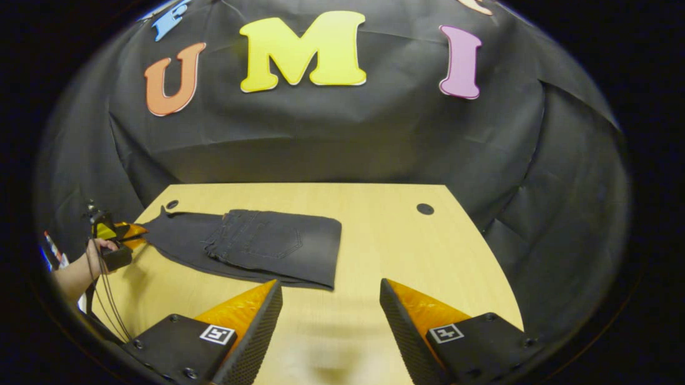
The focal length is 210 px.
### What's the range from the camera to point (483, 253)? (in inches) A rough figure will do.
16 inches

### What's the depth of point (250, 71) in this frame? (in inches) A rough figure will do.
17 inches

### How far from the camera would you say point (481, 238) is? (in inches) A rough figure will do.
18 inches

### How far off is point (249, 155) from whoever took this picture? (in inches) A rough figure will do.
23 inches

